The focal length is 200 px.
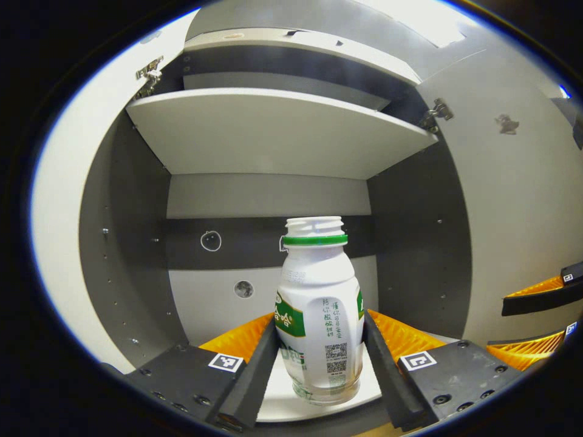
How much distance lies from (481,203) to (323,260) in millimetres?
274

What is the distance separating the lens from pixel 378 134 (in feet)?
0.887

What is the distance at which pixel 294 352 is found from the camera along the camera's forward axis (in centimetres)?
9.5

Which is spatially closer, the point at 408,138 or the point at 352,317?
the point at 352,317

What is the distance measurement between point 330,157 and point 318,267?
32.0cm

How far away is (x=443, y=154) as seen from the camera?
0.249 meters

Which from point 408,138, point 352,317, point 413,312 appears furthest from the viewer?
point 413,312

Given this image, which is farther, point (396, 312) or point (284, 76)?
point (396, 312)

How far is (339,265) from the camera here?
3.88 inches

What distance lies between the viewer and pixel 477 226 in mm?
189

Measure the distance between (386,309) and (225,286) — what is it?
0.395 meters

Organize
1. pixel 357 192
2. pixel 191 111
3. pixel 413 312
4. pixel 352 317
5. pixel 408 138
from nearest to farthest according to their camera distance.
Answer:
pixel 352 317
pixel 191 111
pixel 408 138
pixel 413 312
pixel 357 192

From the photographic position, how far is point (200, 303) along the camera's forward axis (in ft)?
1.101

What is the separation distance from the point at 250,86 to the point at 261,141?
175mm

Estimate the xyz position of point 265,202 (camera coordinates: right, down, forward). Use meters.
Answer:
(-0.057, -0.039, 0.410)

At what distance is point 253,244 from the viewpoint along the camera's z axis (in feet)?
1.258

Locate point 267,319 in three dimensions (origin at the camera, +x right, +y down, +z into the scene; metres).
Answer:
(-0.020, 0.084, 0.125)

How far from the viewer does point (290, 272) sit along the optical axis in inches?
3.99

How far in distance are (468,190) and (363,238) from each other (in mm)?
289

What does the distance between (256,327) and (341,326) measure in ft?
0.193

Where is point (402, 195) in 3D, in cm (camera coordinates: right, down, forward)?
(23.7, -5.8, 36.4)

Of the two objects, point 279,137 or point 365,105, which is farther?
point 365,105

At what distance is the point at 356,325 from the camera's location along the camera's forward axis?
9.1cm
